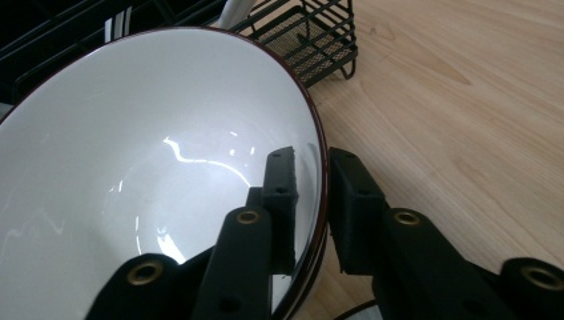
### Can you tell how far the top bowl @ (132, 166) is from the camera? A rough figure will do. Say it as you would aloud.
eighteen centimetres

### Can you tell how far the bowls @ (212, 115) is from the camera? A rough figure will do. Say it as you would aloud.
seventeen centimetres

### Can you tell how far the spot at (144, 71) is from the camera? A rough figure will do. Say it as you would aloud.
seventeen centimetres

